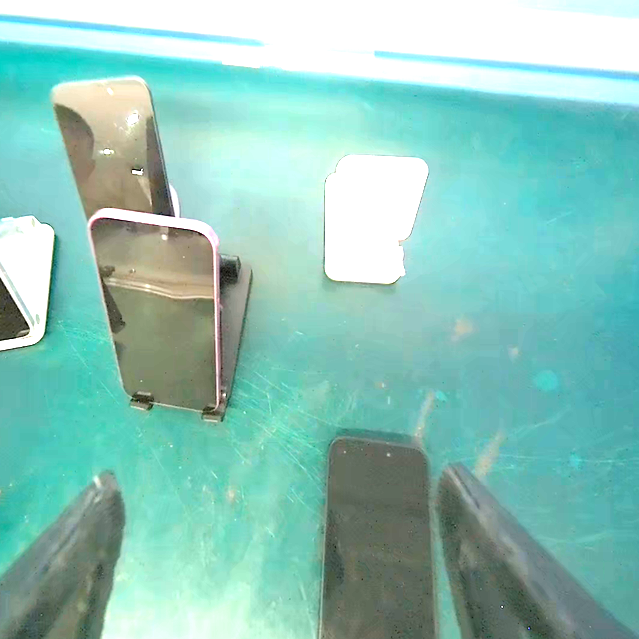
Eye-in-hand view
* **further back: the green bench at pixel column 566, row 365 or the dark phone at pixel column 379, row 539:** the green bench
